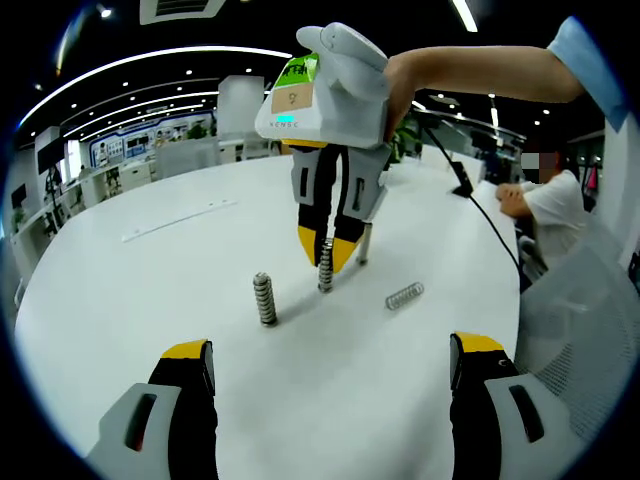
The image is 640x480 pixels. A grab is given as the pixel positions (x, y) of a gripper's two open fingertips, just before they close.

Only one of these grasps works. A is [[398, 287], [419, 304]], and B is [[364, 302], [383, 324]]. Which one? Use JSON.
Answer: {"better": "A", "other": "misses"}

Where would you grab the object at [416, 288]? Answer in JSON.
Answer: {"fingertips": [[395, 288], [415, 306]]}

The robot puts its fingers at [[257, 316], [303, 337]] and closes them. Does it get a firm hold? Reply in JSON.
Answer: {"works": false, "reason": "finger_hits_object"}

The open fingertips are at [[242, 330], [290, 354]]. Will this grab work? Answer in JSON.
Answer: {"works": false, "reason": "misses"}

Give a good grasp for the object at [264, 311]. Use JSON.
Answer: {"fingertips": [[251, 296], [281, 309]]}

